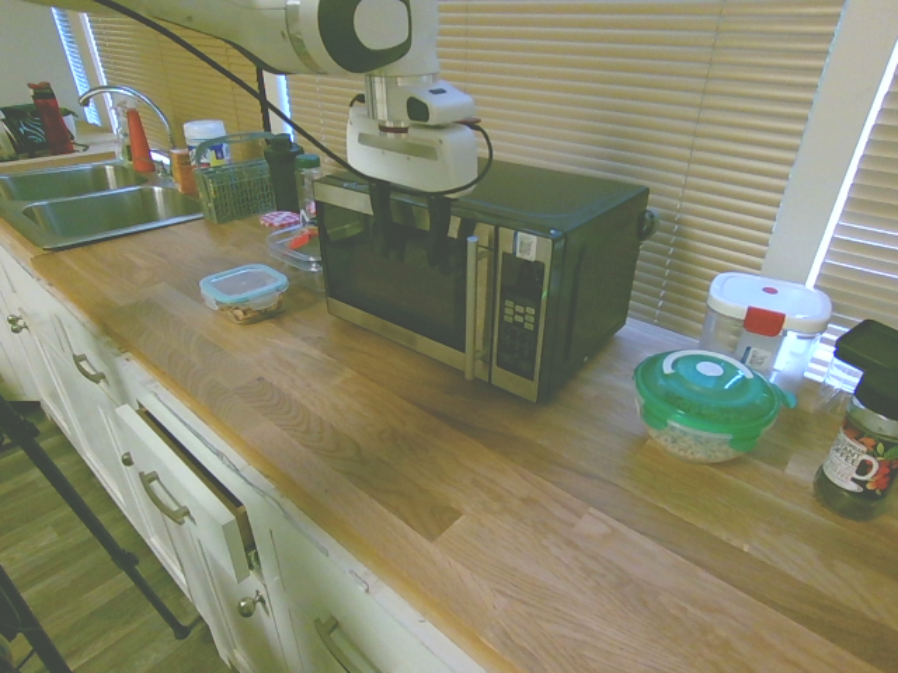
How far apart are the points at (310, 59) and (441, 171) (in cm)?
17.1
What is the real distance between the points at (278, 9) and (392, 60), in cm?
11.3
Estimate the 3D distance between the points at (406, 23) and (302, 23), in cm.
10.0
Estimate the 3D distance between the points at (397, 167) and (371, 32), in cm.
17.1
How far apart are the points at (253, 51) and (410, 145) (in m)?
0.185
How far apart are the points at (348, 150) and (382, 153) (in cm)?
6.8
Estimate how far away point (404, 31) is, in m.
0.535
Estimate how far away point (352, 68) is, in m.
0.522
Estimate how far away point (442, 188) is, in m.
0.621
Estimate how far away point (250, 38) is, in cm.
54.8
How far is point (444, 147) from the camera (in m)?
0.587
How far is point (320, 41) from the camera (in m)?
0.499
